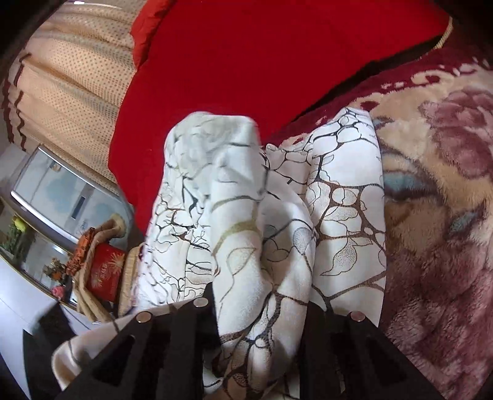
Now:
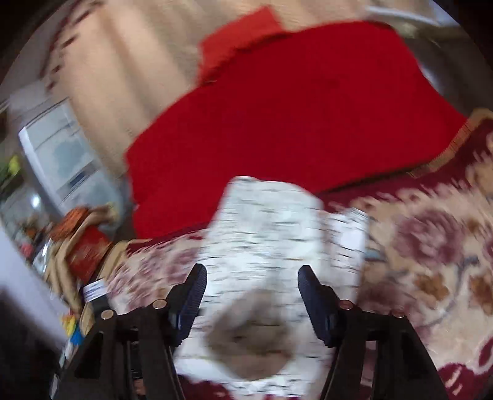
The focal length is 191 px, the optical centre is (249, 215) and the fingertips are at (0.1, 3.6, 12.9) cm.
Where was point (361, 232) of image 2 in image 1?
[368, 144]
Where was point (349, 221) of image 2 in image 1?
[344, 130]
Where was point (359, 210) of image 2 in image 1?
[357, 110]
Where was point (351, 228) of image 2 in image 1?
[349, 142]
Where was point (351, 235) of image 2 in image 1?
[350, 154]
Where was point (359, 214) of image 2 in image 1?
[359, 115]
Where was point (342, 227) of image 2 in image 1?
[333, 145]
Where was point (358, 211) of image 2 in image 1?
[355, 111]
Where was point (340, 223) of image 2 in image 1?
[330, 140]
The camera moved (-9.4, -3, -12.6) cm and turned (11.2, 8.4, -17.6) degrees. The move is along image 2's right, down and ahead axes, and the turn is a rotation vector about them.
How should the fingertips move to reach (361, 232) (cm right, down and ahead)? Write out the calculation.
Match in image 1: (368, 144)
Lens distortion: too large to triangulate
Depth: about 26.0 cm
Right of the camera: about 17.5 cm
Down from the camera: about 2.6 cm
Offset = (right, down, depth) - fingertips = (17.5, 2.6, 26.0) - (0.1, 3.6, 12.9) = (17.4, -1.0, 13.1) cm
Between the fingers? no
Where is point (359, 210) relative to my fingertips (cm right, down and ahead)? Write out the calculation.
Match in image 1: (357, 110)
Lens distortion: large, but it mostly cancels out here
With the camera's turn undone = (357, 110) rotated by (-11.2, -8.4, 17.6) degrees = (335, 187)
Disparity in x = 335 - 359 = -24 px
Pixels from centre = 335 - 249 = 86 px
Depth = (focal length * move right - pixels from centre * move ahead) / disparity = (191 * (-9.4) - 86 * (-12.6)) / (-24) = (-1795.4 - (-1083.6)) / (-24) = -711.8 / (-24) = 29.7 cm
Right of the camera: about 19.3 cm
Down from the camera: about -0.9 cm
Offset = (right, down, depth) - fingertips = (19.3, -0.9, 29.7) - (0.1, 3.6, 12.9) = (19.2, -4.5, 16.8) cm
Between the fingers? no
